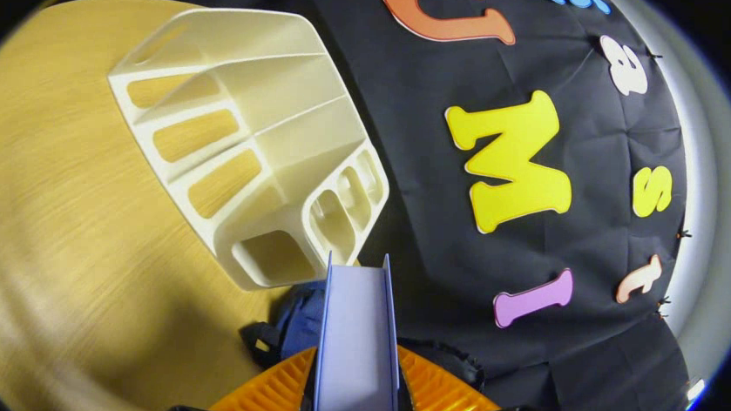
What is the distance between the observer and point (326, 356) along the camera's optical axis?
0.105 m

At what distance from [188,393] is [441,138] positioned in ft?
2.201

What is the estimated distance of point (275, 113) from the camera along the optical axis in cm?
39.3

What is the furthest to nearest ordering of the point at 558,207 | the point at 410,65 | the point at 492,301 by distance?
the point at 492,301 > the point at 558,207 > the point at 410,65

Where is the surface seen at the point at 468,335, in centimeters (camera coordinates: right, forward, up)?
(32.0, 71.3, -44.0)

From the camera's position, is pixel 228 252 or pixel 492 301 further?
pixel 492 301

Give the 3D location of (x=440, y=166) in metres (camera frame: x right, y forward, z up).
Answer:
(0.174, 0.624, 0.105)

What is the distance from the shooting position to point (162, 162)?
24.6cm

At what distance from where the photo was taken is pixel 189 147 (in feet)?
0.947

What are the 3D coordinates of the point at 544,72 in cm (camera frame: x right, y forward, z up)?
(43.3, 49.7, 38.7)

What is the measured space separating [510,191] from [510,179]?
0.108ft

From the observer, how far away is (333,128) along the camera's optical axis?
0.407m

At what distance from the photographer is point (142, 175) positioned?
8.67 inches

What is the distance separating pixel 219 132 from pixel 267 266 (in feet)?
0.742

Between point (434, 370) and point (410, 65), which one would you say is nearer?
point (434, 370)

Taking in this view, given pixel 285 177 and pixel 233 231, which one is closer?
pixel 233 231

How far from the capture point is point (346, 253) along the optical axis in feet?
1.009

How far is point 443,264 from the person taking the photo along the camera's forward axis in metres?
0.704

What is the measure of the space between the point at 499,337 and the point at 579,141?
688mm

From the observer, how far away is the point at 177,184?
0.862ft

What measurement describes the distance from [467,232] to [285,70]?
1.912 feet

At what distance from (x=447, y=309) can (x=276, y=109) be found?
0.753 m

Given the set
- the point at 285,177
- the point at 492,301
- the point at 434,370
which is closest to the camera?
the point at 434,370
